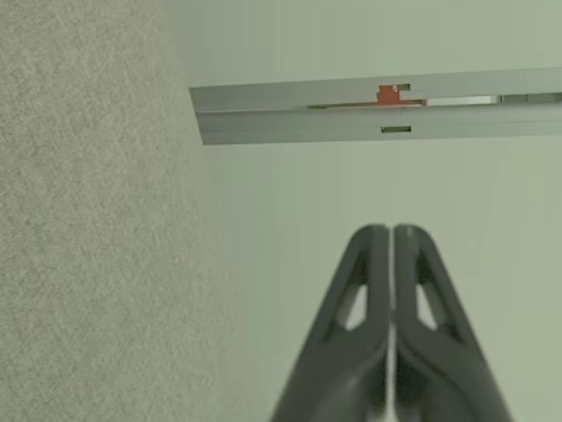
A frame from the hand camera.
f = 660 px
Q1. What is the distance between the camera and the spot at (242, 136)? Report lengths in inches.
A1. 29 inches

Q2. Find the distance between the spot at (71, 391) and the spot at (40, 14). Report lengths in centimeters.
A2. 15 centimeters

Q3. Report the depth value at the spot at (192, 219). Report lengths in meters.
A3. 0.42 meters

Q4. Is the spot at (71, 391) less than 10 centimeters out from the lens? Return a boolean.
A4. false

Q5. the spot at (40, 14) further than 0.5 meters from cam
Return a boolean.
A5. false

